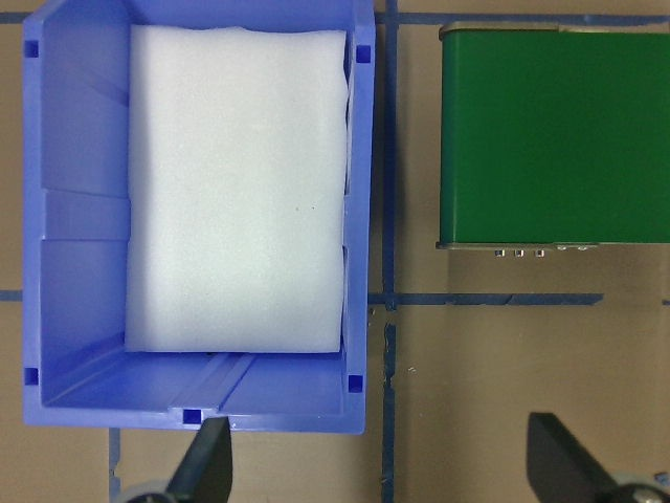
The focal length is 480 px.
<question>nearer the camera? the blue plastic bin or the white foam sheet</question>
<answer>The blue plastic bin is nearer the lens.</answer>
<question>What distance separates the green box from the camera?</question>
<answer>Approximately 33.6 cm.</answer>
